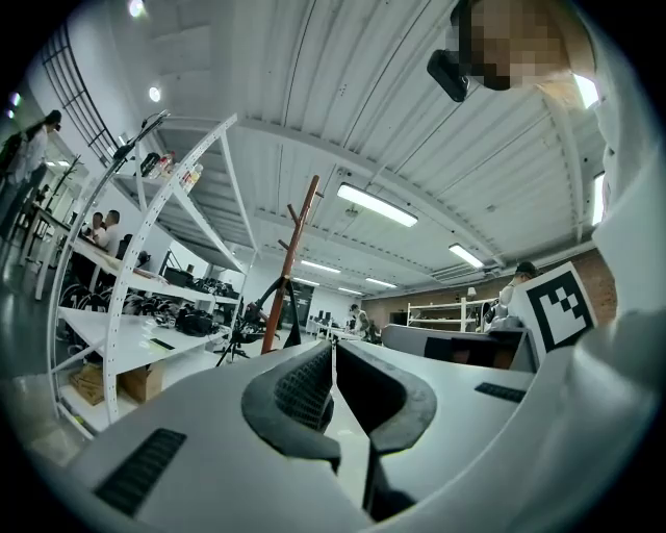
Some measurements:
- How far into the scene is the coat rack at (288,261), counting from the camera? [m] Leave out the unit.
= 0.57
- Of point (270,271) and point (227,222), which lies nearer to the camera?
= point (227,222)
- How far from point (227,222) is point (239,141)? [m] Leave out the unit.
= 1.13
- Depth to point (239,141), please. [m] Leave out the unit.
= 1.55
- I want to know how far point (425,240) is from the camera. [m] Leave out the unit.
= 2.95
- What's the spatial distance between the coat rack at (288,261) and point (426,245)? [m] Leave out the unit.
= 3.35
